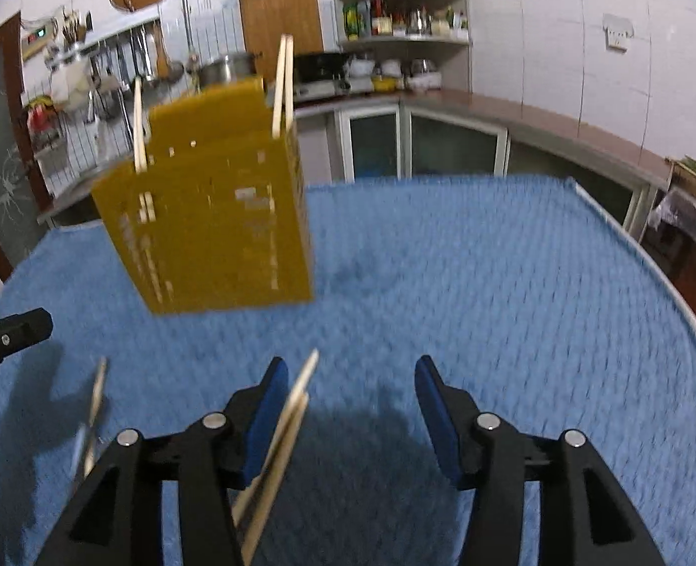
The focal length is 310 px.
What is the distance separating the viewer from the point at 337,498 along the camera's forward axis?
0.128 meters

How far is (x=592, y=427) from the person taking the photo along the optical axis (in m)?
0.131

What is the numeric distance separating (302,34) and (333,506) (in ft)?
6.056

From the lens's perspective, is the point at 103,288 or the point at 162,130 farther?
the point at 103,288

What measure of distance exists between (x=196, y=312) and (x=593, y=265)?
386 mm

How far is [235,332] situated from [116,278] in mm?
206

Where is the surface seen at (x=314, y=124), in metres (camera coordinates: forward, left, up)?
(1.124, 0.138, 0.639)

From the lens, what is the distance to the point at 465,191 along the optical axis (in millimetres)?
375

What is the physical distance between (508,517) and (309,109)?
120.7cm

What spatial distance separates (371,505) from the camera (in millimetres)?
124

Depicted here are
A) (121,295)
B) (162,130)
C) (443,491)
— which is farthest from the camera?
(121,295)

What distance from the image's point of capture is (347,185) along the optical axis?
0.403 metres

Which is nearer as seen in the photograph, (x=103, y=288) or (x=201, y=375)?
(x=201, y=375)

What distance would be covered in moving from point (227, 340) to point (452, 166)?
1.192 metres

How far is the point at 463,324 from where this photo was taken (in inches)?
8.27

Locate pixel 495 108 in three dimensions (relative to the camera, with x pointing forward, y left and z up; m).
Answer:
(0.939, -0.564, 0.664)

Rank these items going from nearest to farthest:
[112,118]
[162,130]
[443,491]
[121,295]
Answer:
[443,491] < [162,130] < [121,295] < [112,118]

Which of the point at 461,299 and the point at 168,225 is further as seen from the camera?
the point at 461,299

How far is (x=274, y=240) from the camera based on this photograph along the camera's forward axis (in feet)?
0.659

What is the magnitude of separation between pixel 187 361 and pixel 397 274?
0.182 metres

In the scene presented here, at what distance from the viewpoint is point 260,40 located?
1166 mm

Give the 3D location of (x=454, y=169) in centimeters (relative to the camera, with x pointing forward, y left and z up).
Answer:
(115.0, -43.6, 46.6)

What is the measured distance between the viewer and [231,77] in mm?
941
